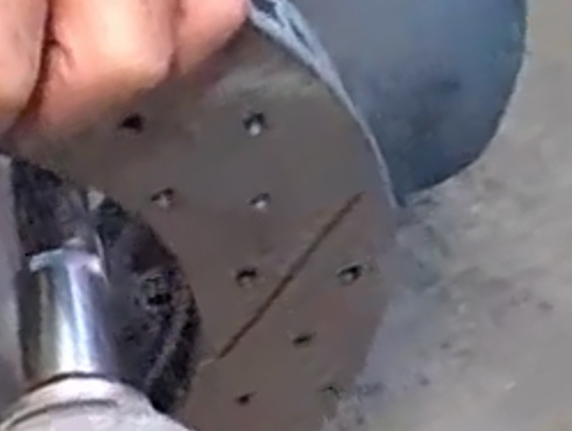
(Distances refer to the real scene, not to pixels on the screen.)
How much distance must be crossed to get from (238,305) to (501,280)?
0.936 feet

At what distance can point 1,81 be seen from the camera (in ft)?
0.768

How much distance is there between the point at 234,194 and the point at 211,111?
0.036 meters

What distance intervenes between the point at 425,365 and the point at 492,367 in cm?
3.1

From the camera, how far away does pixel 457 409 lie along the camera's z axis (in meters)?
0.603

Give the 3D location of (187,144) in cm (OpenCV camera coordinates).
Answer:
(-2.4, -1.8, 32.9)

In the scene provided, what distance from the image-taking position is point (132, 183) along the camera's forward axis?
332 millimetres

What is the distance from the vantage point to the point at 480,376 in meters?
0.615

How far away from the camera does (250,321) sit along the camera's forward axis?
0.399 meters

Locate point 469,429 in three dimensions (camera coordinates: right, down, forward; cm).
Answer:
(7.8, 9.2, 59.7)

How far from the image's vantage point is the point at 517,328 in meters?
0.636

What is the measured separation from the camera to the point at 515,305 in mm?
644

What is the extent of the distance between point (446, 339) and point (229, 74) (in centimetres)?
33.5

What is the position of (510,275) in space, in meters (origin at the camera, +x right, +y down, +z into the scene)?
(0.105, 0.028, 0.654)

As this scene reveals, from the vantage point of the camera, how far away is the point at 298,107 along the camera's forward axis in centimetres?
33.2

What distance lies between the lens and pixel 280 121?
33.4 cm

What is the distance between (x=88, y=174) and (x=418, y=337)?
0.324m

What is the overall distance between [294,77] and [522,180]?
378 millimetres
